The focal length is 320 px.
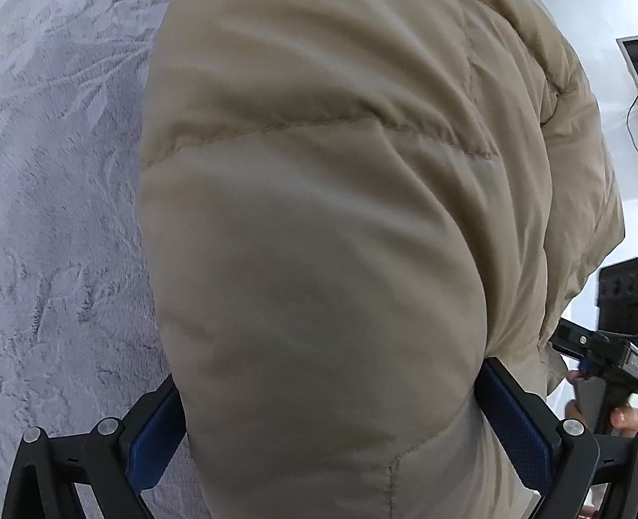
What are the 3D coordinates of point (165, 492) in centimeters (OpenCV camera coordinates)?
(-8.9, 12.9, 12.7)

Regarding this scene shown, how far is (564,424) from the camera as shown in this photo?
0.200 feet

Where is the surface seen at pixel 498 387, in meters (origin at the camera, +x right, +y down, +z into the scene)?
(0.061, 0.044, 0.090)

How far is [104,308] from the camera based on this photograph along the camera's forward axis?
0.415 ft

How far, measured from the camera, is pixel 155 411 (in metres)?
0.082

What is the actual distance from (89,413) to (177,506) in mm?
75

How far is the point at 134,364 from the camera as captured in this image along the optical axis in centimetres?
13.2

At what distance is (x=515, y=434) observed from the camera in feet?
0.244

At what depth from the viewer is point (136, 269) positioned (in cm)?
13.8

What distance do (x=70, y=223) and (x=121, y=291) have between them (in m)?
0.044

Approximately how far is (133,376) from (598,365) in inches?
13.19

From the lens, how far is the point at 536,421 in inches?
2.67

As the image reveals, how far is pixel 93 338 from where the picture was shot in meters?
0.121

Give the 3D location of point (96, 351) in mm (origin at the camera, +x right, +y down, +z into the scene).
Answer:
(-109, 44, 121)

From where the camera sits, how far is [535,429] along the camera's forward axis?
0.216 ft
